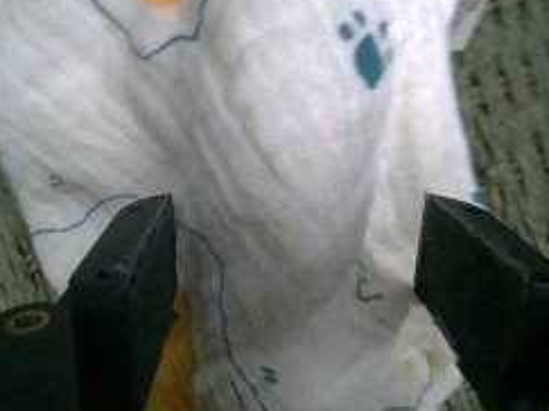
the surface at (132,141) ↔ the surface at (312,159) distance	38 mm
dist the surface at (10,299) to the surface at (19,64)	62 mm
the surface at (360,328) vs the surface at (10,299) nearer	the surface at (360,328)
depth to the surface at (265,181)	91 mm
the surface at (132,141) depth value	100 mm
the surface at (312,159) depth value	93 mm
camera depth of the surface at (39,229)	107 mm
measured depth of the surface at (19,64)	97 mm
